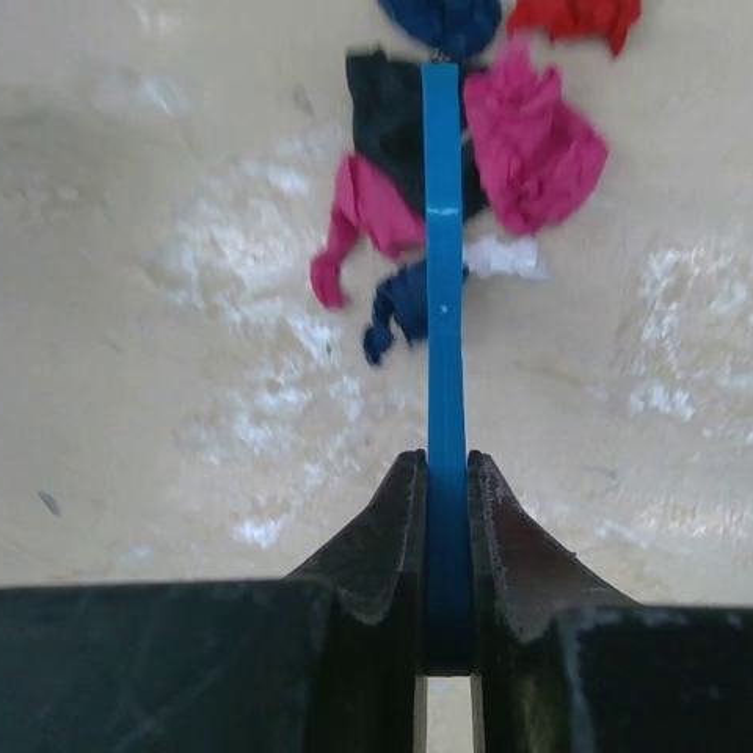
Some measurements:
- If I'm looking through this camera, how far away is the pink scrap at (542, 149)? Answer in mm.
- Close to 275 mm.
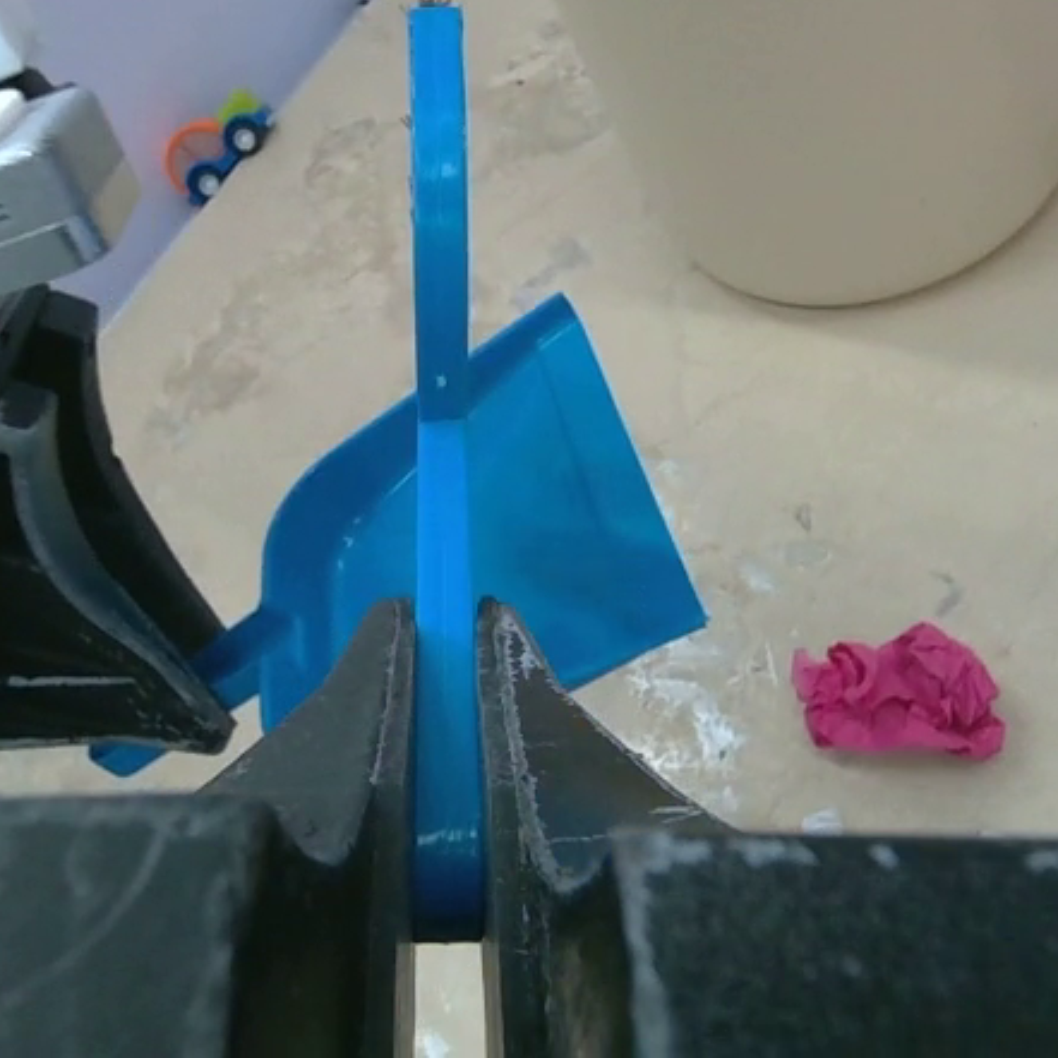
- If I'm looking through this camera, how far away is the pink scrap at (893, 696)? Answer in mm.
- Close to 379 mm.
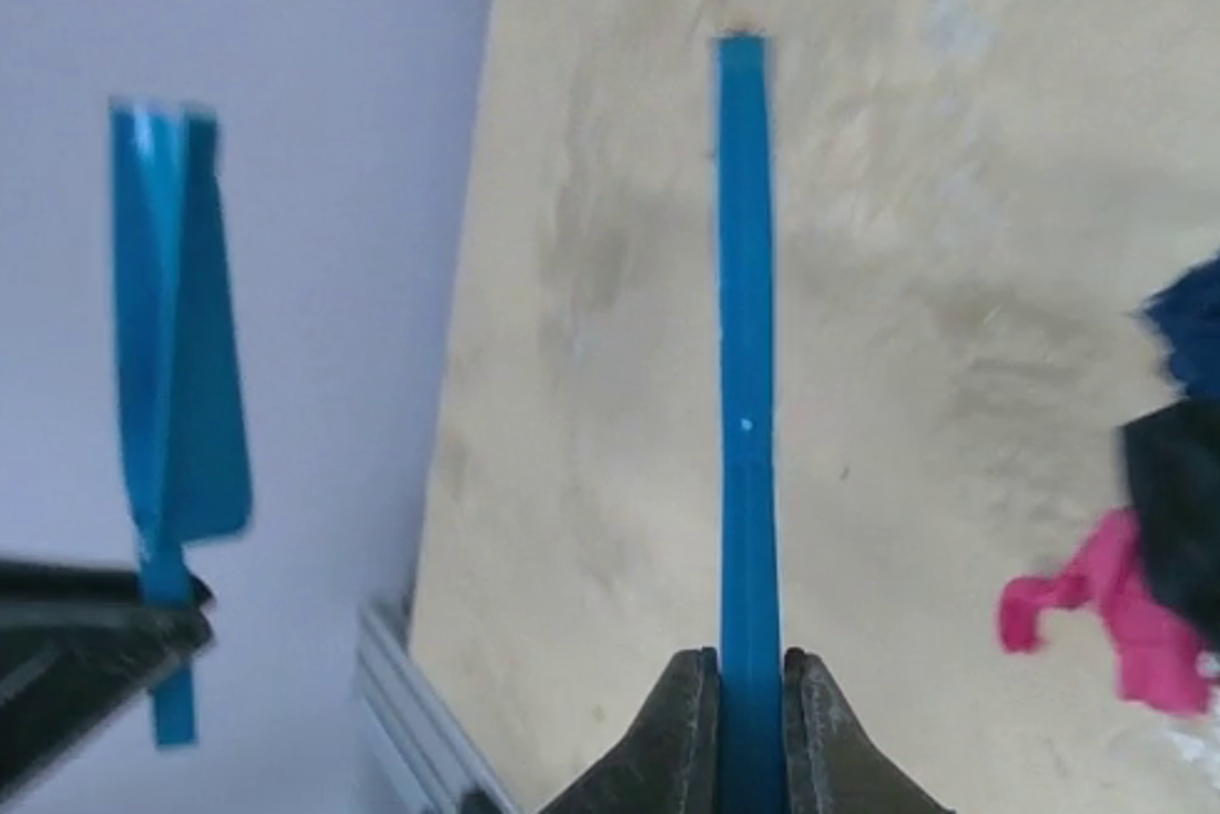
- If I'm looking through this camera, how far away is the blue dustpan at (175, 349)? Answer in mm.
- Close to 243 mm.
